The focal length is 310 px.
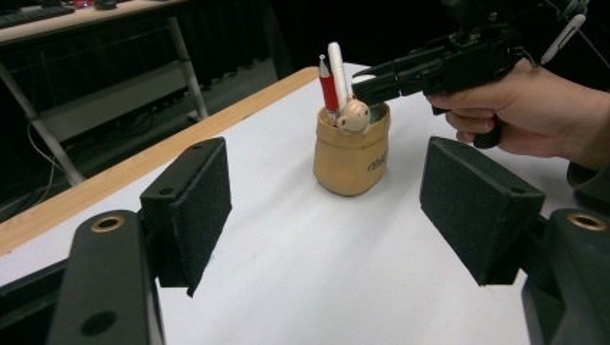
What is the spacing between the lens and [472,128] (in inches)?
11.54

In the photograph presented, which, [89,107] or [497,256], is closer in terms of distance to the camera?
[497,256]

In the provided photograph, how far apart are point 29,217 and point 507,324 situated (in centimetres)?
51.6

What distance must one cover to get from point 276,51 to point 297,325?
1.510 m

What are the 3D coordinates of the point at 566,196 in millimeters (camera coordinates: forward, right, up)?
(291, 246, -22)

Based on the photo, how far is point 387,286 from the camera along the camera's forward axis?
24.2 cm

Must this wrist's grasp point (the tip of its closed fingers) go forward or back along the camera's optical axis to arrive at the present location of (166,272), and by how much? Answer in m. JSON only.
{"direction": "back", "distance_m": 0.029}

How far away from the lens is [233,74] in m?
2.615

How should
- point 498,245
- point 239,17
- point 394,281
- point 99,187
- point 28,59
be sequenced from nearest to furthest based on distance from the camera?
point 498,245, point 394,281, point 99,187, point 28,59, point 239,17

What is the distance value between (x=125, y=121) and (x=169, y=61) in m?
0.495

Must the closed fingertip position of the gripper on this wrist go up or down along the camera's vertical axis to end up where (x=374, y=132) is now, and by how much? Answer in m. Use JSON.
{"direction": "up", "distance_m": 0.033}

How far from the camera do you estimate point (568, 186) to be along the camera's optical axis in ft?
0.989

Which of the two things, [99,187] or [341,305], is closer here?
[341,305]

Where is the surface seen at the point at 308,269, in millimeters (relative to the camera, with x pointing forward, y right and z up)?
(264, 3, -81)

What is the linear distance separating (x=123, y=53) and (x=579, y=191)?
86.80 inches

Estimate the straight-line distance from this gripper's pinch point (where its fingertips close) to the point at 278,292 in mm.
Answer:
175

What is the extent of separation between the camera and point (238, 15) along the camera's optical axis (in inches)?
96.36

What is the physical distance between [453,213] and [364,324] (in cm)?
15.7

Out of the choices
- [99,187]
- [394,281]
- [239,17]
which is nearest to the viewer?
[394,281]

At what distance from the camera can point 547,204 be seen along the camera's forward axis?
0.285 metres

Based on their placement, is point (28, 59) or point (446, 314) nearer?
point (446, 314)

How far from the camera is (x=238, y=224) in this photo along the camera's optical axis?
0.315 m

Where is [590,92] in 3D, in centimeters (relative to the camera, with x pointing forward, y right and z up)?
(25.0, 23.0, 6.5)

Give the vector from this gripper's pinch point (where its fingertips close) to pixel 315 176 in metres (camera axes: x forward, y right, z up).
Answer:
(0.231, 0.007, -0.008)

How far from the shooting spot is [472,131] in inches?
11.68

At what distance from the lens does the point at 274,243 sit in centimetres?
29.0

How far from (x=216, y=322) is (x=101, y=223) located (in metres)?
0.194
